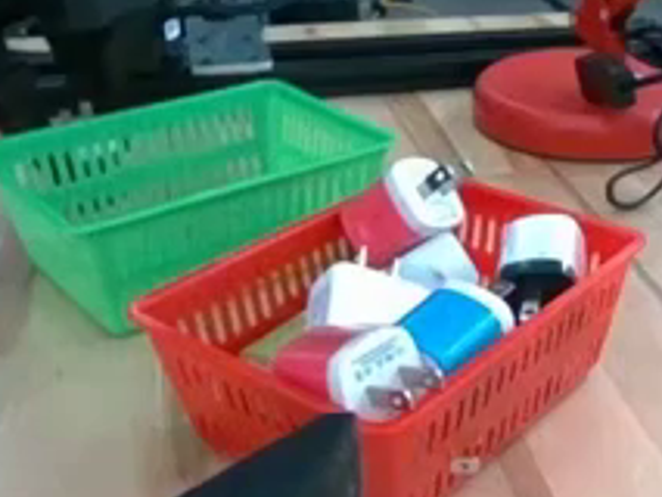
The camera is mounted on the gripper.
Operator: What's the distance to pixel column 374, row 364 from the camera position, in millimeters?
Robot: About 287 millimeters.
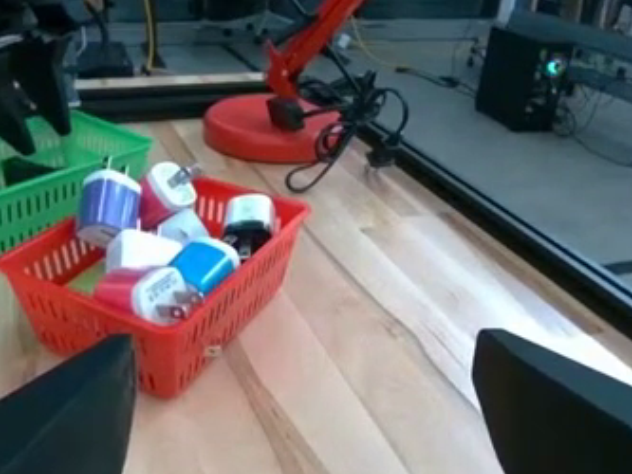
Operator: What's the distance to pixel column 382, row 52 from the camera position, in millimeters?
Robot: About 4821 millimeters.
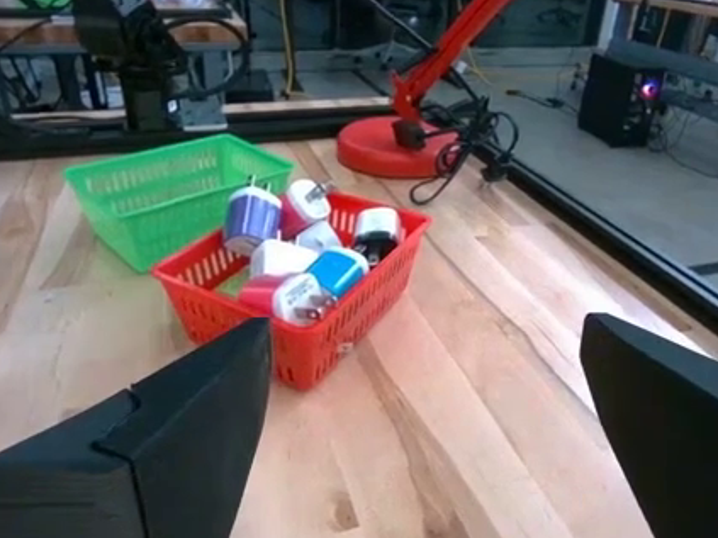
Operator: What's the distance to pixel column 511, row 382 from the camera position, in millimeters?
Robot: About 326 millimeters.
